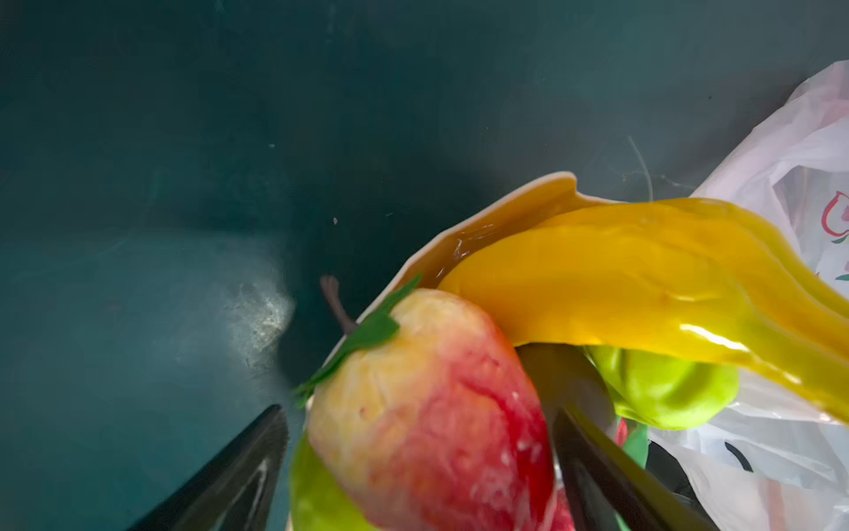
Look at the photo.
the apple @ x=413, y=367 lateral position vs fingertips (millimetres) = 2 to the left
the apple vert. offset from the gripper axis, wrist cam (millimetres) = 35 up
